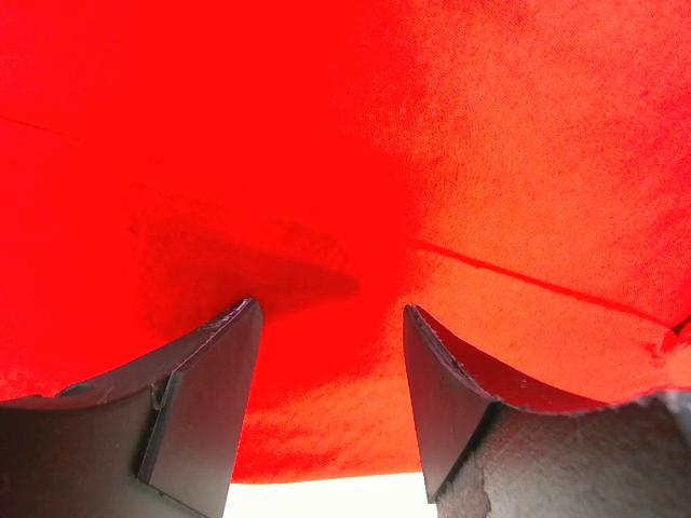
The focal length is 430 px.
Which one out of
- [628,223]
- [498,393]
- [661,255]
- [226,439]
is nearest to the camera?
[498,393]

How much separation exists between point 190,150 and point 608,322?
22.7cm

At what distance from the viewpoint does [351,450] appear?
21.0cm

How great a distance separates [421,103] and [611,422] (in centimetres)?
11.4

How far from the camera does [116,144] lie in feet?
0.362

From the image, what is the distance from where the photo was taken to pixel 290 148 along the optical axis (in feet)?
0.414

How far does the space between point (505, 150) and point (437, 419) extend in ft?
0.335

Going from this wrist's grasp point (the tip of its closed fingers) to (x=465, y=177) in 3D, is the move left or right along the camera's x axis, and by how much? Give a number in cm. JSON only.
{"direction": "right", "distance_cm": 4.9}

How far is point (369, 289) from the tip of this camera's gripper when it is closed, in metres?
0.022

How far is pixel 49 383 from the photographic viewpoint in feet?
0.454

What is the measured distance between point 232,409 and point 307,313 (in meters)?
0.049

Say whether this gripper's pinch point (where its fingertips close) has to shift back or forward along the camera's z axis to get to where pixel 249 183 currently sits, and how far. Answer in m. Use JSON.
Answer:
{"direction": "back", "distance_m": 0.022}

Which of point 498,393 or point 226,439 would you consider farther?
point 226,439

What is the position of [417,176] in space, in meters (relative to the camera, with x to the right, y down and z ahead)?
(0.025, -0.030, 0.145)

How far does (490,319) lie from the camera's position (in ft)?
0.642

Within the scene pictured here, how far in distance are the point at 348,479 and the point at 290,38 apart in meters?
0.208

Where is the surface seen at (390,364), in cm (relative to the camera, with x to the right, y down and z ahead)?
(2.1, 4.4, 18.8)

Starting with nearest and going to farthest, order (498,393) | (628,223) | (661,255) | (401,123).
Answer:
(498,393) → (401,123) → (628,223) → (661,255)

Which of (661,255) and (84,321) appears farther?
(661,255)

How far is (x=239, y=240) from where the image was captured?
5.34 inches

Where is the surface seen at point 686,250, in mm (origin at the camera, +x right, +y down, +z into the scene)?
(180, -7, 220)

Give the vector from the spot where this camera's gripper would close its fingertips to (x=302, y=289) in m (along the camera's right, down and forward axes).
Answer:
(-0.010, -0.008, 0.004)

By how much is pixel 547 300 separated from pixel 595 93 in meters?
0.094

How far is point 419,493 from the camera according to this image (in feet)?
0.845

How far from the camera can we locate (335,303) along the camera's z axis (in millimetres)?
161

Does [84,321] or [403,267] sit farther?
[403,267]

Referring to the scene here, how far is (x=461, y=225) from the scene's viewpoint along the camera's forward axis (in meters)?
0.162
